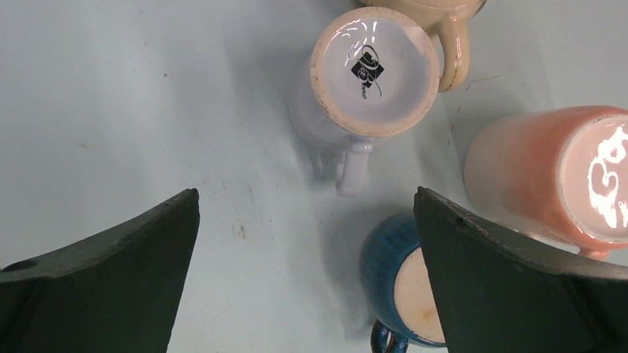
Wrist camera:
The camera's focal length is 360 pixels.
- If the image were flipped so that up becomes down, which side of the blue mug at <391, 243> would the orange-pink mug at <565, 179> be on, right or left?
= right
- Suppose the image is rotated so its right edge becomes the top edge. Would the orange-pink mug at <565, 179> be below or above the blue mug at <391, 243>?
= above
